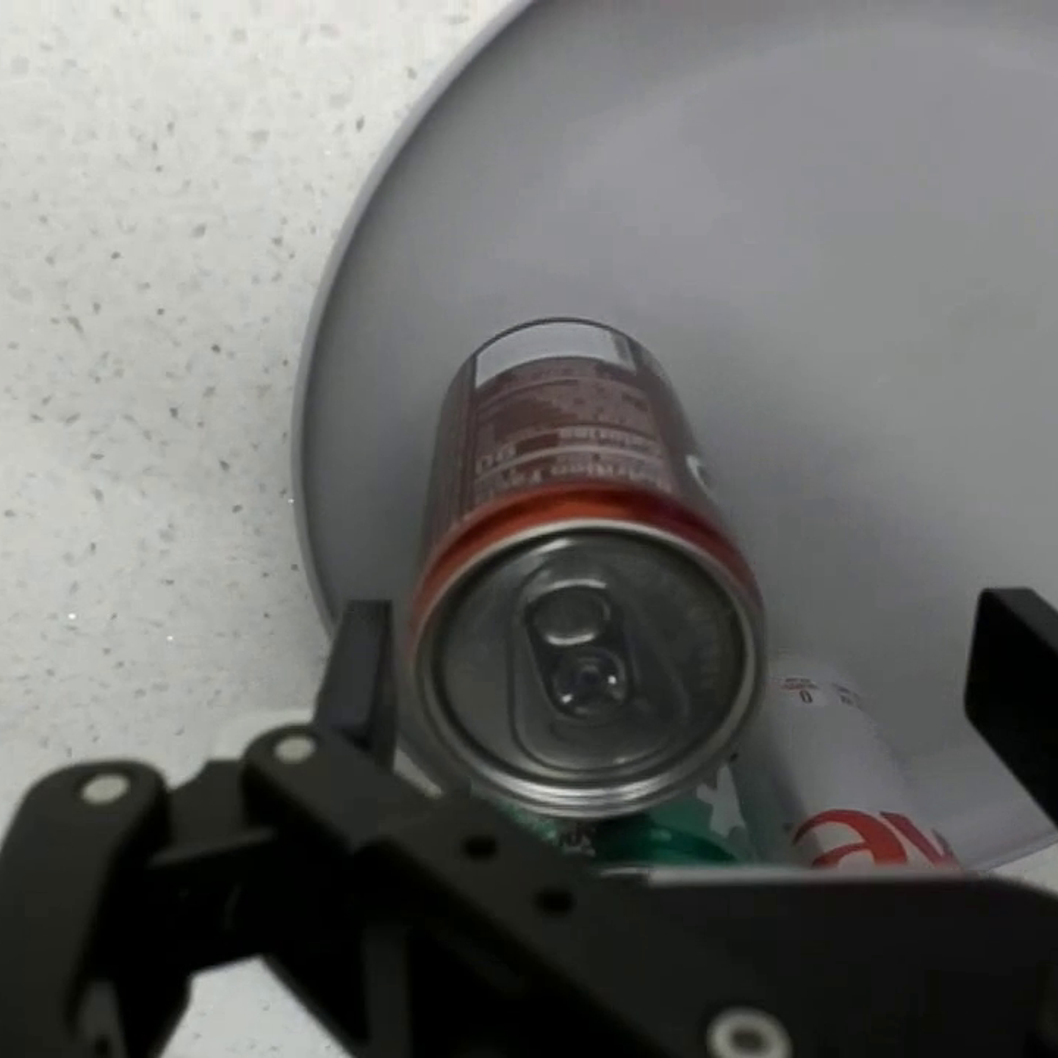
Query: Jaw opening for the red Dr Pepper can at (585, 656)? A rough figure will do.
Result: about 50 mm
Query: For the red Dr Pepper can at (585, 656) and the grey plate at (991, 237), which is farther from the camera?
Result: the grey plate
